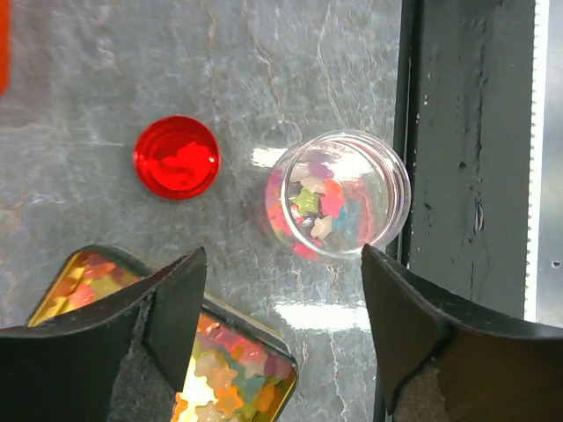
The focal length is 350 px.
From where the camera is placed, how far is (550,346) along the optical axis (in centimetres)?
4.4

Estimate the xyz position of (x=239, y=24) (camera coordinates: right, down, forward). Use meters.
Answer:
(-0.040, -0.160, 0.290)

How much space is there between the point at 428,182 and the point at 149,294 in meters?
0.275

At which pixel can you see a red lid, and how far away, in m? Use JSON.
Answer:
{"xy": [176, 157], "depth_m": 0.269}

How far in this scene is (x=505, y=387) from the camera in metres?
0.055

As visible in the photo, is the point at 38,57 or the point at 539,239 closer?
the point at 38,57

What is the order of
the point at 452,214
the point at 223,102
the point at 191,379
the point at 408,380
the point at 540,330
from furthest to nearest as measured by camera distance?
the point at 452,214 > the point at 223,102 > the point at 191,379 > the point at 408,380 > the point at 540,330

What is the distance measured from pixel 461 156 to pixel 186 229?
0.251 m

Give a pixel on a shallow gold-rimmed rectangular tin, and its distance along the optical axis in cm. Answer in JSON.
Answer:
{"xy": [273, 338], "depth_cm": 25.9}

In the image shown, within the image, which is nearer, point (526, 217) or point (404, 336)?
point (404, 336)

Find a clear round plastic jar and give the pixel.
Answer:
(407, 189)

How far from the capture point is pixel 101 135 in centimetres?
27.0

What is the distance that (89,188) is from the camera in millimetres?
266

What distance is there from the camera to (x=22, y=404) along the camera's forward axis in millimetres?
50

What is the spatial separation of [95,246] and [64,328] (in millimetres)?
175

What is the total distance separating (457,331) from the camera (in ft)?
0.212

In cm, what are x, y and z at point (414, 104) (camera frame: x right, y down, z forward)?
(11.6, -9.8, 31.1)

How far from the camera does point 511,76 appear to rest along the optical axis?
1.056 ft

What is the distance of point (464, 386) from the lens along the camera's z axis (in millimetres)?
63

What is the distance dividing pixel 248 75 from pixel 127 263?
17.8 cm
